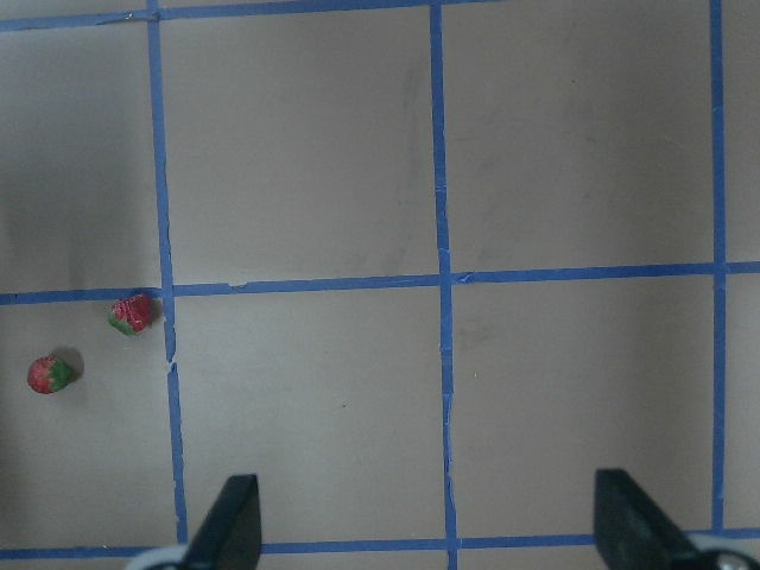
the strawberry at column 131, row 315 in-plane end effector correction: left 22.3 cm, up 0.3 cm
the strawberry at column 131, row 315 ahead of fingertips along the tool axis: 29.7 cm
